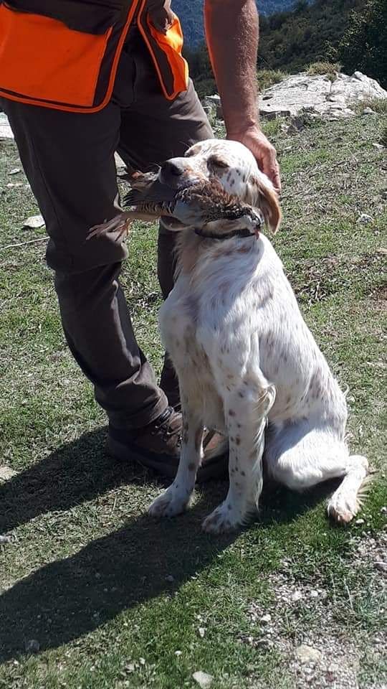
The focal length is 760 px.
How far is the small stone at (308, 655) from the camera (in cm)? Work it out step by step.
Edges: (295, 654), (321, 654)
True size ~ 9.9 cm
Size in pixels = 321 - 295 = 26 px
Depth = focal length * true size / size in pixels = 760 * 9.9 / 26 = 289.4 cm
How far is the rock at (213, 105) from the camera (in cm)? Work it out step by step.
Edges: (215, 94), (219, 119)
True size ~ 37.2 cm
Size in pixels = sqrt((219 - 215)**2 + (119 - 94)**2) = 25 px
Depth = focal length * true size / size in pixels = 760 * 37.2 / 25 = 1130.9 cm
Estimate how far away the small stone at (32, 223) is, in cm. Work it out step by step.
Edges: (23, 225), (44, 221)
True size ~ 20.4 cm
Size in pixels = sqrt((44 - 23)**2 + (225 - 221)**2) = 21 px
Depth = focal length * true size / size in pixels = 760 * 20.4 / 21 = 738.3 cm
